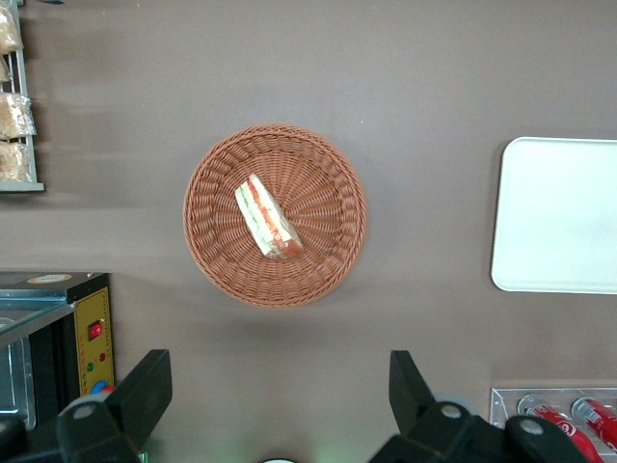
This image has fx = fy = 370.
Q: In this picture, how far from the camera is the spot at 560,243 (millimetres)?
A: 646 millimeters
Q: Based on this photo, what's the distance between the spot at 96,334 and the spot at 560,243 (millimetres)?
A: 802 millimeters
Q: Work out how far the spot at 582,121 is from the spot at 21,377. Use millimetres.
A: 957 millimeters
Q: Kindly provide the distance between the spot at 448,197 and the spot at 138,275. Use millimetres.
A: 560 millimeters
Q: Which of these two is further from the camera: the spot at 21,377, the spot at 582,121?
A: the spot at 582,121
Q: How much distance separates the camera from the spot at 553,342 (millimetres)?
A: 672 millimeters
